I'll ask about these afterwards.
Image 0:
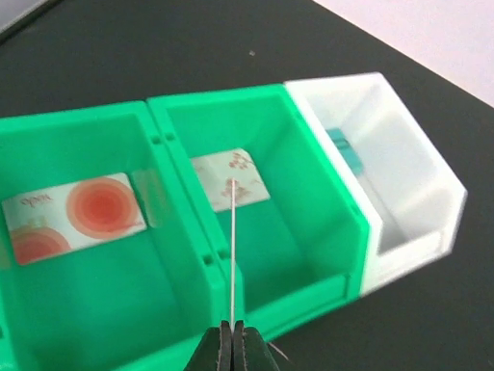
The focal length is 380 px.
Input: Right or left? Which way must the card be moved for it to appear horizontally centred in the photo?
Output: Right.
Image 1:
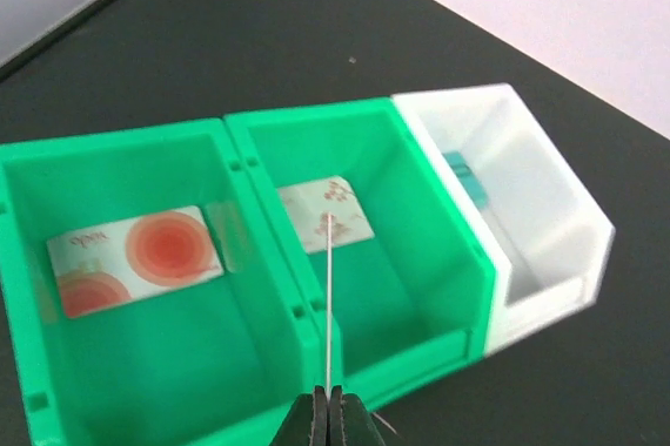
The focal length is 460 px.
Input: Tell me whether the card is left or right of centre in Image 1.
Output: Left.
